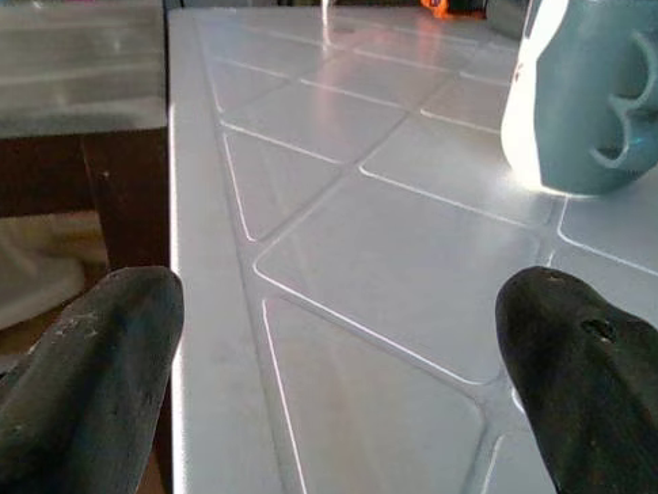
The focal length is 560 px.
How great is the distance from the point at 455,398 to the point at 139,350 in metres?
0.112

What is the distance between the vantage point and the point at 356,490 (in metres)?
0.136

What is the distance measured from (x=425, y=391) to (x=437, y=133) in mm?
212

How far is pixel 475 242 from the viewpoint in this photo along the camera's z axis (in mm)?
241

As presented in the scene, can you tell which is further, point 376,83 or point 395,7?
point 395,7

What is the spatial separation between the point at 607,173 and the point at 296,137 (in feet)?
0.547

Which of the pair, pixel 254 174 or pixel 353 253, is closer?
pixel 353 253

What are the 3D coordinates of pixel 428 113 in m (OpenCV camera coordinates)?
(0.065, -0.089, 0.371)

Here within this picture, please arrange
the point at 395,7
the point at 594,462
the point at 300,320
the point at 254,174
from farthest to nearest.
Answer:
the point at 395,7
the point at 254,174
the point at 300,320
the point at 594,462

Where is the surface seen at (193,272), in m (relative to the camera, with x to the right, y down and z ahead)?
(-0.054, 0.010, 0.212)

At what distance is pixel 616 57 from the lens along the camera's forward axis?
0.230 m

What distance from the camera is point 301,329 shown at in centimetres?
18.7

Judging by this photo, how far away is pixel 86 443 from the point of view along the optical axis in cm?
6.0

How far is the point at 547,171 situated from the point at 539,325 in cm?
20.0

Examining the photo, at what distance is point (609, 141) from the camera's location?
0.249m

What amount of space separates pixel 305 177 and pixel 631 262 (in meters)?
0.154

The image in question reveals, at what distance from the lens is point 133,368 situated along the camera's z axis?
0.076m

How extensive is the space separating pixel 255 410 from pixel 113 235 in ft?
1.100

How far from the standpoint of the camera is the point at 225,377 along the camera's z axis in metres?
0.166

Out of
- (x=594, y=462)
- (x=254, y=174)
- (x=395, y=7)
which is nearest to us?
(x=594, y=462)

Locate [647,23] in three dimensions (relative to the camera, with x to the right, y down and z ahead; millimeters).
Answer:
(125, -87, 221)

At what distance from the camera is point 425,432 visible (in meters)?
0.153

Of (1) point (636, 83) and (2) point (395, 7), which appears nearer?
(1) point (636, 83)
